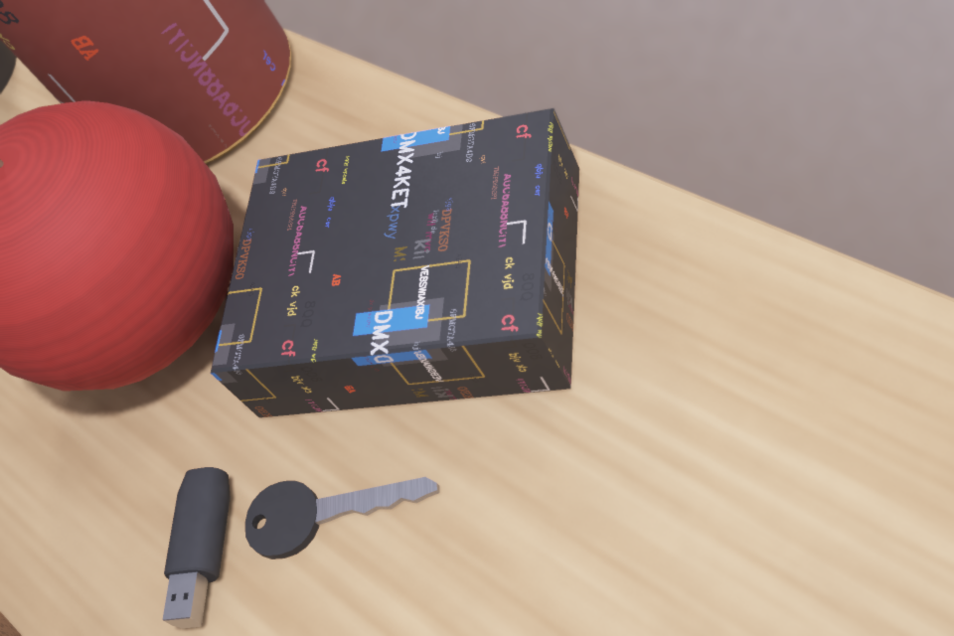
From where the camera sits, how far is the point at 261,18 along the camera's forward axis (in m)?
0.374

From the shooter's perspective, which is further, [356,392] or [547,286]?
[356,392]

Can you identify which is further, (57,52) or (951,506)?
(57,52)

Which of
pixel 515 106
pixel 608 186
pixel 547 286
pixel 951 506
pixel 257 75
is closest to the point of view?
pixel 951 506

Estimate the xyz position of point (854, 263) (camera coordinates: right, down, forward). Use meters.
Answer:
(0.093, -0.013, 0.283)

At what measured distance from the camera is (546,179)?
294mm

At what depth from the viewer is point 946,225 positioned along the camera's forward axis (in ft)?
1.706

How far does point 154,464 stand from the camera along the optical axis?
325mm

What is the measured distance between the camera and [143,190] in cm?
29.5

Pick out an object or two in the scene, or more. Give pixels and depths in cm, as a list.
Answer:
- key [308,512]: 29.6 cm
- plug [196,544]: 29.3 cm

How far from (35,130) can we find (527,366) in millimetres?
142

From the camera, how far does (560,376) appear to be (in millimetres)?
286

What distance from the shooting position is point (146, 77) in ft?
1.136

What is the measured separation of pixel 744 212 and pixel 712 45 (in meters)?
0.133

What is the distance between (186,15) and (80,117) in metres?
0.056

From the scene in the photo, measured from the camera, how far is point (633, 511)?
269mm

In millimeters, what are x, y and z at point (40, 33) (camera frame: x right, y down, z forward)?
(-125, -81, 329)

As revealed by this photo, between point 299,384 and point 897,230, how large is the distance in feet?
1.165
